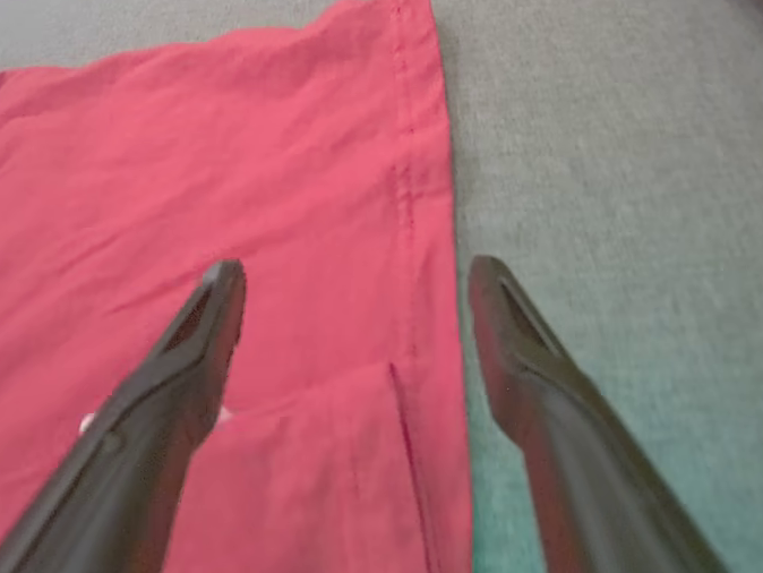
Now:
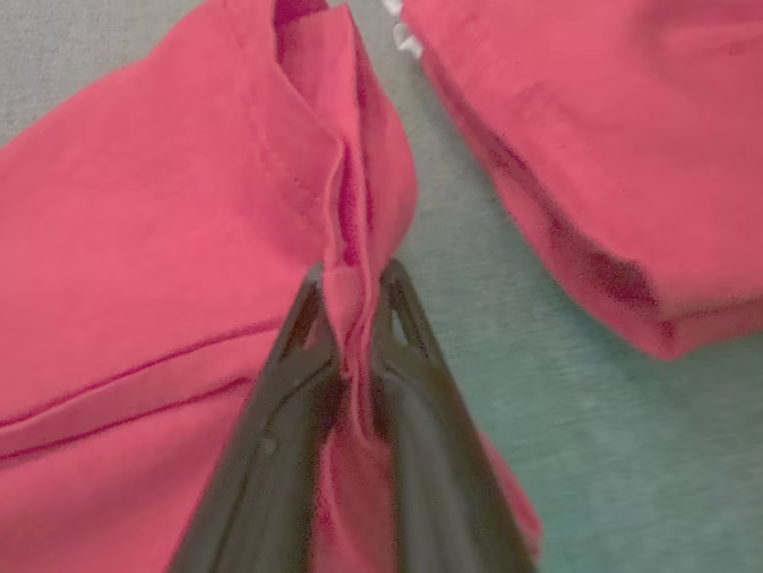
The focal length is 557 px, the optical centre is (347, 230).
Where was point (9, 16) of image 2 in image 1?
out of view
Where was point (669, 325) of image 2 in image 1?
out of view
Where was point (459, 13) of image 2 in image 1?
out of view
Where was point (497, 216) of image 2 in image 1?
out of view
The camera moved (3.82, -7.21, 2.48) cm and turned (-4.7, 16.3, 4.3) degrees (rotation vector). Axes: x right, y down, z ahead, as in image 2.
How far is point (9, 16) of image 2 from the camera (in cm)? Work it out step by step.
In image 1: out of view, so can't triangulate
Depth ≈ 23.4 cm
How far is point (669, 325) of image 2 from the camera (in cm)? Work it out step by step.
In image 1: out of view, so can't triangulate
Depth ≈ 12.4 cm
